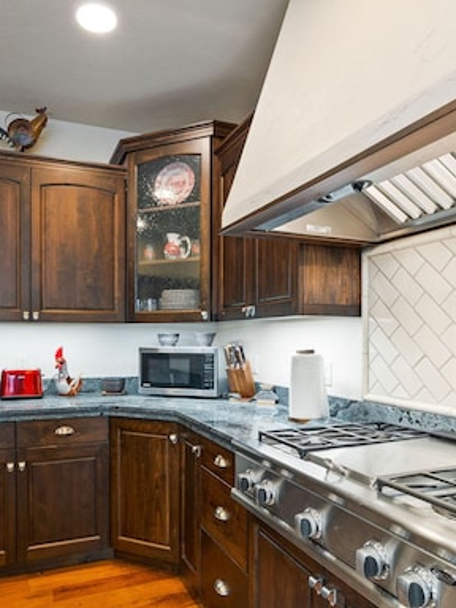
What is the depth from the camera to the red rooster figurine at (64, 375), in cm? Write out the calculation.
Edges: (62, 346), (63, 395)
Physical span parallel to the image plane ≈ 31.0 cm
Span in pixels = √((63 − 62)² + (395 − 346)²) = 49 px
Focal length ≈ 490 px
Depth = focal length × physical span / span in pixels = 490 × 31.0 / 49 = 310.0 cm
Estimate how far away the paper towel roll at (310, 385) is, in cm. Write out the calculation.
Edges: (308, 349), (308, 421)
Physical span parallel to the image plane ≈ 29.8 cm
Span in pixels = 421 − 349 = 72 px
Depth = focal length × physical span / span in pixels = 490 × 29.8 / 72 = 202.8 cm
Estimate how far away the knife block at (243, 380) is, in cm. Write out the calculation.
Edges: (237, 366), (245, 399)
Physical span parallel to the image plane ≈ 19.5 cm
Span in pixels = √((245 − 237)² + (399 − 366)²) = 34 px
Depth = focal length × physical span / span in pixels = 490 × 19.5 / 34 = 281.0 cm
